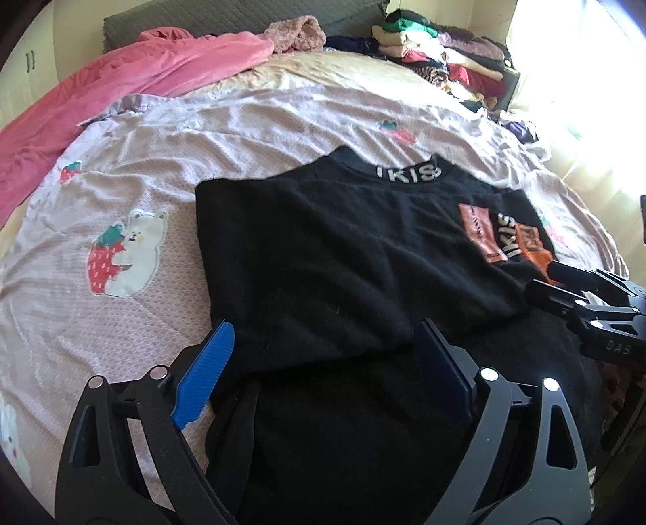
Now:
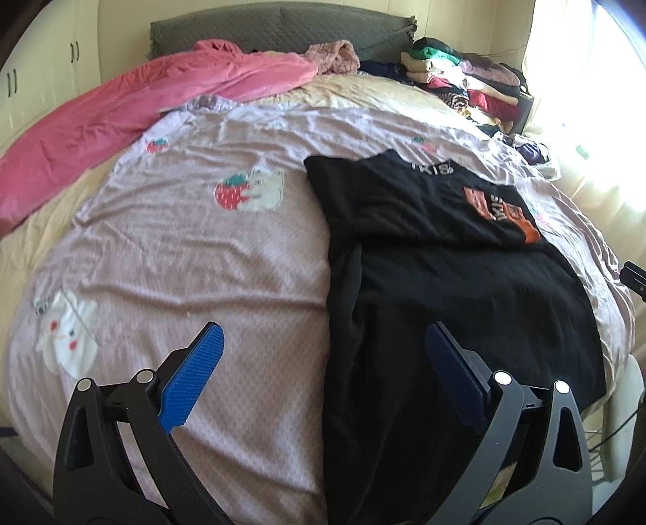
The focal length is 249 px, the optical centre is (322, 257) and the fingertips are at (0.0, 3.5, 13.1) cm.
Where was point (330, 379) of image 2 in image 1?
out of view
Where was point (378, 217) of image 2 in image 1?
[294, 325]
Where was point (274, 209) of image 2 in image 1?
[142, 293]
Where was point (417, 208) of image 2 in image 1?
[376, 280]
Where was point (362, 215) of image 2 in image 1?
[263, 325]
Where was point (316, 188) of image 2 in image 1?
[202, 245]
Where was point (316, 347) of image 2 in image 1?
out of view
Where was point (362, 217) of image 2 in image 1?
[262, 329]
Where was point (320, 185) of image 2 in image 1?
[206, 240]
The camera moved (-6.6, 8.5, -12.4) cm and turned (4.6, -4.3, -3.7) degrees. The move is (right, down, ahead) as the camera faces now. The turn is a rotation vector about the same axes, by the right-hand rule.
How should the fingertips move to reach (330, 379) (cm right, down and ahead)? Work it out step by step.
Match in image 1: out of view, so can't triangulate
Depth: about 14.7 cm
Right of the camera: about 0.5 cm
Down from the camera: about 7.9 cm
From the fingertips = (right, down, depth) - fingertips = (0.5, 7.9, 14.7) - (0.0, 3.5, 13.1) = (0.5, 4.4, 1.6) cm
Between the fingers? no
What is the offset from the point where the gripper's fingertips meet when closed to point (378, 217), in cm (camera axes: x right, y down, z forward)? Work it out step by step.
Match in image 1: (294, 325)
Lens distortion: small
Corrected for the turn = (294, 325) rotated by (-4.6, 4.3, 3.7) degrees = (307, 345)
Parallax in y = 345 - 217 = 128 px
Pixels from centre = 345 - 257 = 88 px
Depth = (focal length * move down - pixels from centre * move ahead) / parallax = (249 * 8.5 - 88 * (-12.4)) / 128 = (2116.5 - (-1091.2)) / 128 = 3207.7 / 128 = 25.1 cm
Right of the camera: about 5.8 cm
Down from the camera: about -4.2 cm
From the fingertips = (right, down, depth) - fingertips = (5.8, -4.2, 25.1) - (0.0, 3.5, 13.1) = (5.8, -7.7, 12.0) cm
Between the fingers? no
